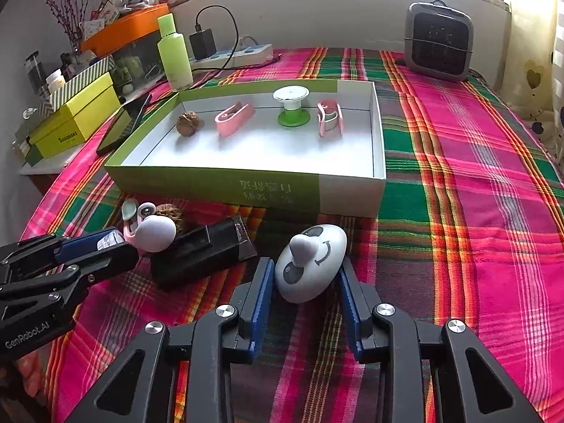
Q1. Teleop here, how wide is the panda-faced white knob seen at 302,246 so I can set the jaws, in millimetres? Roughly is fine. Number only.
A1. 13

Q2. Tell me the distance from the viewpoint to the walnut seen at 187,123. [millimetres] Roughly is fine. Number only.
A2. 227

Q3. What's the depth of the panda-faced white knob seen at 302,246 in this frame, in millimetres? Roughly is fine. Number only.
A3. 107

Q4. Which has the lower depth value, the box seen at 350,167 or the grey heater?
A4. box

